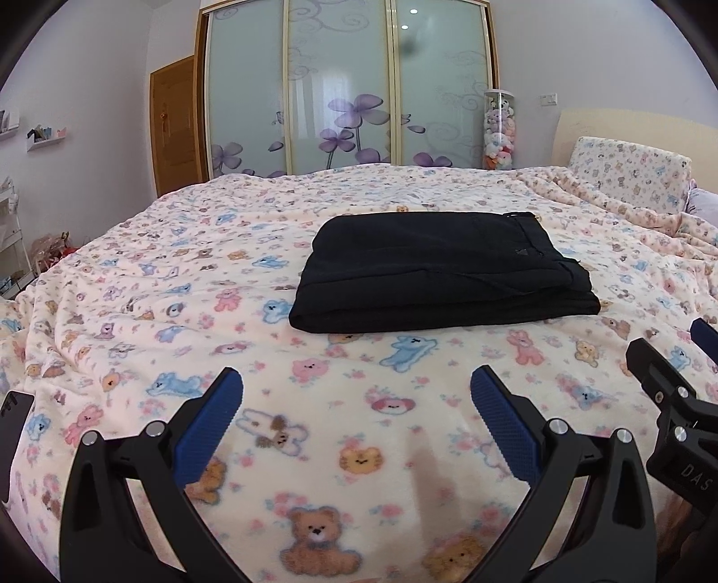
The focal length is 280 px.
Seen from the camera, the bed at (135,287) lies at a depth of 31.5 cm.
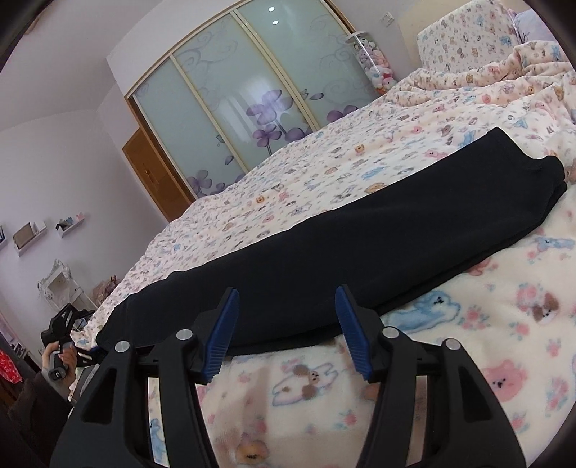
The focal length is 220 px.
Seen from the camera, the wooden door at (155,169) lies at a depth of 283.2 cm.
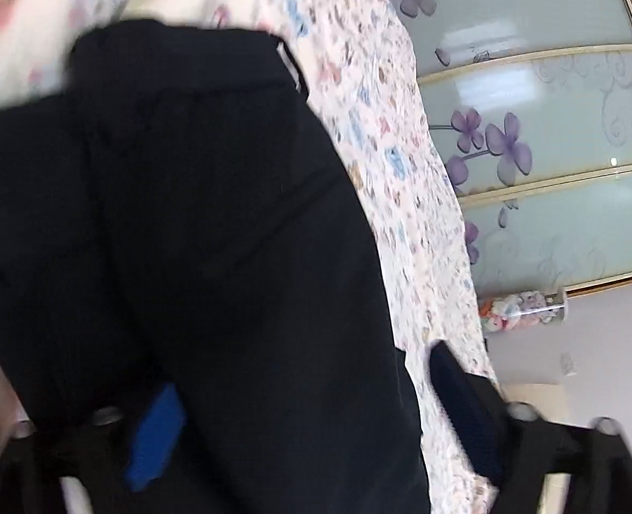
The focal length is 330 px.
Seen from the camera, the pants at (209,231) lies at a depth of 12.6 cm.
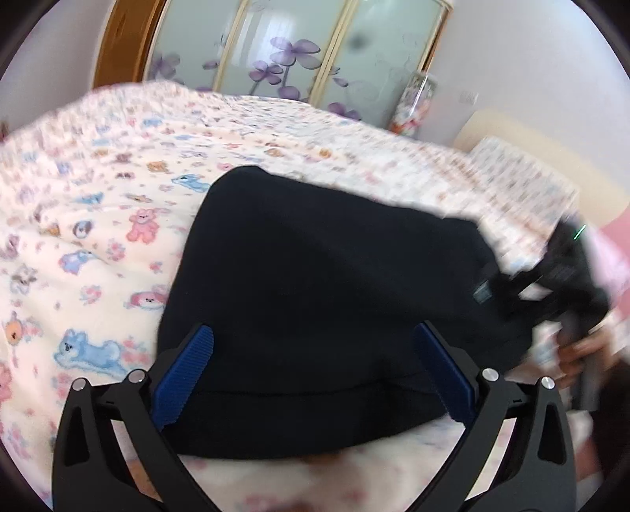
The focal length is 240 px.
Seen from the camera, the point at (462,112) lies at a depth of 133.9 cm.
